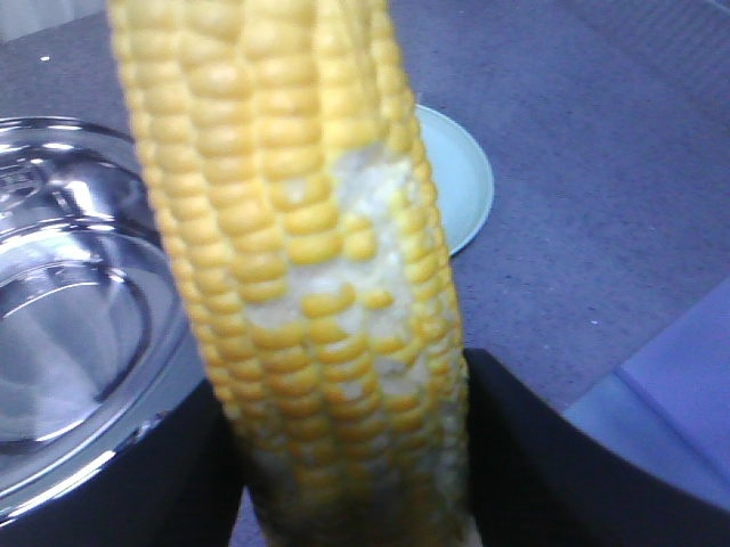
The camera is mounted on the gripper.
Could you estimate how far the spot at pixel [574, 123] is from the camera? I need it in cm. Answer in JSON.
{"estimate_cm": 57.1}

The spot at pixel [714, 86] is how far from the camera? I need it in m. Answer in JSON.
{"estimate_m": 0.609}

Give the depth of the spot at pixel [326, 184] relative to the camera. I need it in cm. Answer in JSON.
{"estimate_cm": 7.7}

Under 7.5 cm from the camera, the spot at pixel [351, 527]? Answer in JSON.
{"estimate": false}

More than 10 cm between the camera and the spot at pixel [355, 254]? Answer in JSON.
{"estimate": false}

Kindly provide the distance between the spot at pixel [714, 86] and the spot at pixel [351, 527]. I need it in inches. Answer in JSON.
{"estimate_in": 26.9}

